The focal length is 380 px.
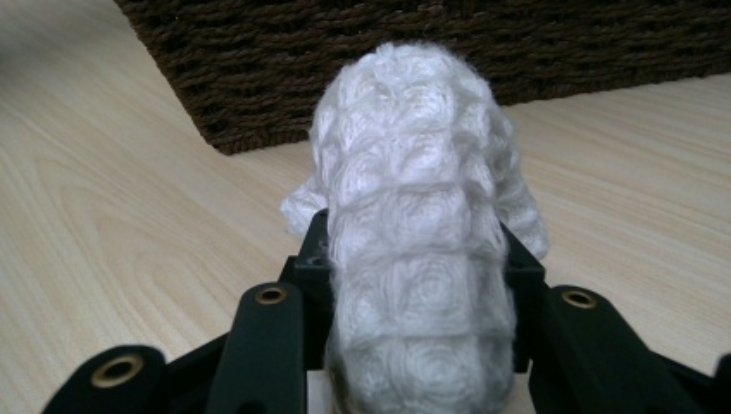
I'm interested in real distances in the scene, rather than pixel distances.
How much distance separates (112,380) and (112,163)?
20.9 centimetres

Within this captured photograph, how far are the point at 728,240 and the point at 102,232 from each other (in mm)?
280

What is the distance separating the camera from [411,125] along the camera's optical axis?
0.246 feet

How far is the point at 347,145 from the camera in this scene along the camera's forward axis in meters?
0.08

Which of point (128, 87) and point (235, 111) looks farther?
point (128, 87)

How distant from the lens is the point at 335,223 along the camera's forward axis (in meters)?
0.08

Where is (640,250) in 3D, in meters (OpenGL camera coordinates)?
(0.111, -0.018, -0.150)

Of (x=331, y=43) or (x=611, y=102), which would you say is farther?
(x=611, y=102)

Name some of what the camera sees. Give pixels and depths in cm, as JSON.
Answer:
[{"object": "white knitted cloth", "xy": [414, 250], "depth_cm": 6.5}]

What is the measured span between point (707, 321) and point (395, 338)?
0.446ft

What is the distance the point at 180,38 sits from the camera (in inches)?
6.29

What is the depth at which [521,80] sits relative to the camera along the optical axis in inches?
7.78

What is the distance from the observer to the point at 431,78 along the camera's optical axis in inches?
3.06

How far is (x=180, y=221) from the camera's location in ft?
0.61

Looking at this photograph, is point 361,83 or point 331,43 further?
point 331,43

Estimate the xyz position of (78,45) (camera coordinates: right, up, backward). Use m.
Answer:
(-0.250, 0.141, -0.325)

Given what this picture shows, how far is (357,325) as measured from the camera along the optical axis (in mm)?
64
